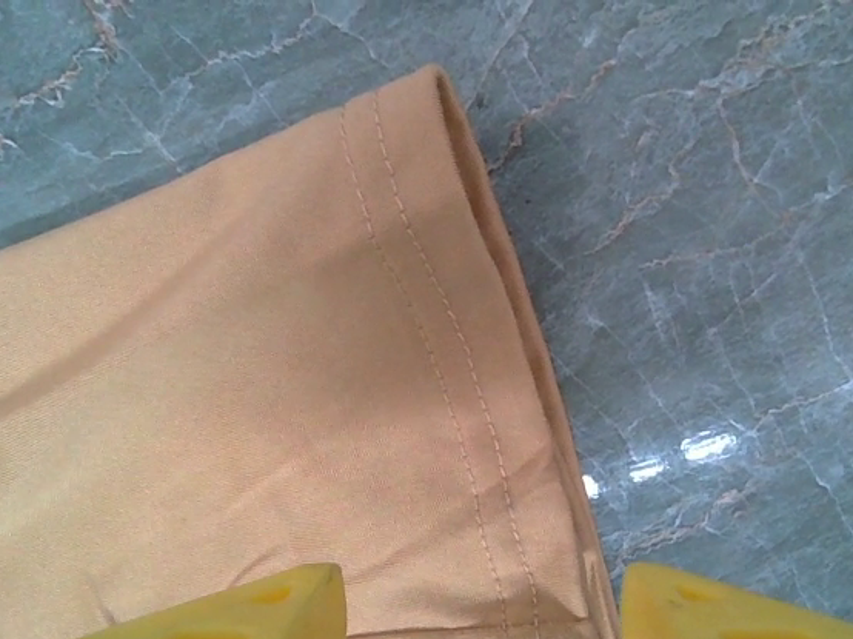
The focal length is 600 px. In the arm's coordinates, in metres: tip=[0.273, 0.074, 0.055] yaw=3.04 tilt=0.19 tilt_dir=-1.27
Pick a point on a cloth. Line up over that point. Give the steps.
Cloth: pixel (270, 365)
Spot straight below the gripper: (493, 499)
Offset right in the picture ≈ -0.046 m
Offset up in the picture ≈ 0.026 m
Picture right, in the arm's axes = (cos(yaw), sin(yaw)) = (cos(3.04), sin(3.04)) = (-0.995, 0.101)
Picture up, in the arm's axes = (-sin(yaw), cos(yaw)) = (-0.101, -0.995)
Move = offset right × picture right + offset up × picture up = -0.046 × (-0.995, 0.101) + 0.026 × (-0.101, -0.995) = (0.043, -0.031) m
Target = tip + move = (0.273, 0.074) + (0.043, -0.031) = (0.316, 0.043) m
Length of the move = √(0.043² + (-0.031)²) = 0.053 m
Lined up before moving (within 0.02 m)? 0.053 ≥ 0.02, so no
